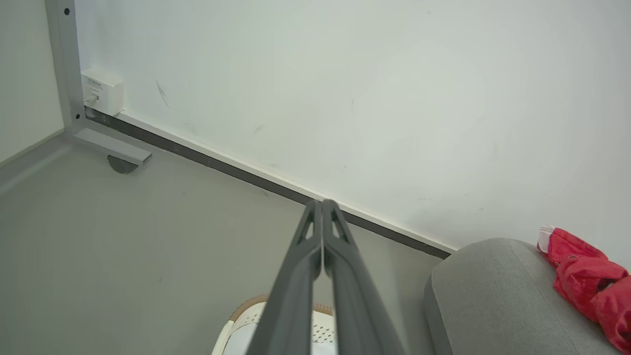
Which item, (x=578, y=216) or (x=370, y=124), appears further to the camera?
(x=578, y=216)

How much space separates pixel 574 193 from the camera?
715mm

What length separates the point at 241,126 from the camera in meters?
0.659

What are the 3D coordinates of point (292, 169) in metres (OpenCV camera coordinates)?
(-0.073, -0.058, 0.734)

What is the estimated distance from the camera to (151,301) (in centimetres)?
43.7

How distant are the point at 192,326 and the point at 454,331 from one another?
559 mm

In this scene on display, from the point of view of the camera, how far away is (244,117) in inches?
25.22

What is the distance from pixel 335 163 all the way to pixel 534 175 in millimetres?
594

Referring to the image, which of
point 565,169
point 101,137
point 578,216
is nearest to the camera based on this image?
point 101,137

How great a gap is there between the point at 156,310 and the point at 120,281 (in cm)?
8.9

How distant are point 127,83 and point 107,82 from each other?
0.043 meters

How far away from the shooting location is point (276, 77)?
0.576 metres

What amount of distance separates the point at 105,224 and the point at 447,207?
933mm

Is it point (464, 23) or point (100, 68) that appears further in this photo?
point (100, 68)

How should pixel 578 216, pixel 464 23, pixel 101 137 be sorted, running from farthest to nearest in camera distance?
pixel 578 216 > pixel 101 137 > pixel 464 23

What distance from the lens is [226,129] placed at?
0.665 meters

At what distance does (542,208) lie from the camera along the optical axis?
2.495 feet

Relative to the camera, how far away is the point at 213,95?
2.001 feet

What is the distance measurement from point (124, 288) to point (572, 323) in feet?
2.656

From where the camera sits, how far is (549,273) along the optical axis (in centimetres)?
47.0

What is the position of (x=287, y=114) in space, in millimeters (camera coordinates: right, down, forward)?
(-74, -195, 630)

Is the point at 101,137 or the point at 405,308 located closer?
the point at 101,137

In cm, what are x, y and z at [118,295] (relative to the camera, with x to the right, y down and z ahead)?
(-36.0, 19.5, 42.0)
